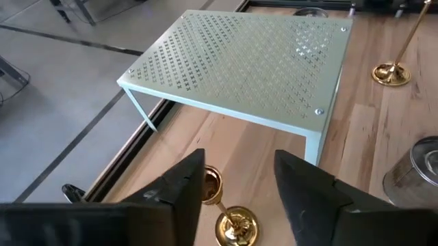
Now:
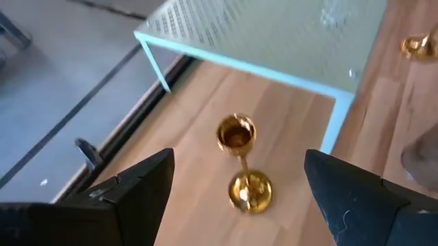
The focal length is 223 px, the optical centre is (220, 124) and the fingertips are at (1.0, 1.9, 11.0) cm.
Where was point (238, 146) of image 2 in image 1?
[211, 195]
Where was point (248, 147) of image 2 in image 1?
[220, 194]
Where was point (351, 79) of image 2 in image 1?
[318, 118]
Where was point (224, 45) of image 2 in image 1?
[201, 89]
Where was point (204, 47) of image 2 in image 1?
[181, 93]
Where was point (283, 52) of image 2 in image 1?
[254, 95]
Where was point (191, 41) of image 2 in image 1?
[169, 88]
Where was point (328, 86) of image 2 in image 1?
[296, 126]
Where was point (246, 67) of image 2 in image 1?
[220, 111]
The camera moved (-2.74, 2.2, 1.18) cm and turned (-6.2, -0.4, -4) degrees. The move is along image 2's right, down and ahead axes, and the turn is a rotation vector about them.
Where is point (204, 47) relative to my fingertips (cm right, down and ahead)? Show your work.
Match in image 1: (181, 93)
Lens distortion: small
Without the rotation = (181, 93) rotated by (6.2, 0.4, 4) degrees = (185, 65)
Shift in x = 185 − 204 = -19 px
Pixels from centre = 185 − 220 = -35 px
Depth = (focal length × move right − pixels from centre × move ahead) ÷ shift = (223 × (-2.74) − (-35) × 1.18) ÷ (-19) = (-611.02 − (-41.3)) ÷ (-19) = -569.72 ÷ (-19) = 30.0 cm
Right of the camera ≈ -2.1 cm
Down from the camera ≈ -10.5 cm
Offset = (right, down, depth) − fingertips = (-2.1, -10.5, 30.0) − (1.0, 1.9, 11.0) = (-3.1, -12.4, 19.0) cm
Between the fingers? no
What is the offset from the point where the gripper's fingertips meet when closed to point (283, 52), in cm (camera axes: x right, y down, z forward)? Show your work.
Match in image 1: (254, 95)
Lens distortion: small
Without the rotation = (254, 95) rotated by (6.2, 0.4, 4) degrees = (259, 73)
Shift in x = 259 − 283 = -24 px
Pixels from centre = 259 − 220 = 39 px
Depth = (focal length × move right − pixels from centre × move ahead) ÷ shift = (223 × (-2.74) − 39 × 1.18) ÷ (-24) = (-611.02 − 46.02) ÷ (-24) = -657.04 ÷ (-24) = 27.4 cm
Right of the camera ≈ 7.9 cm
Down from the camera ≈ -8.9 cm
Offset = (right, down, depth) − fingertips = (7.9, -8.9, 27.4) − (1.0, 1.9, 11.0) = (6.9, -10.8, 16.4) cm
Between the fingers? no
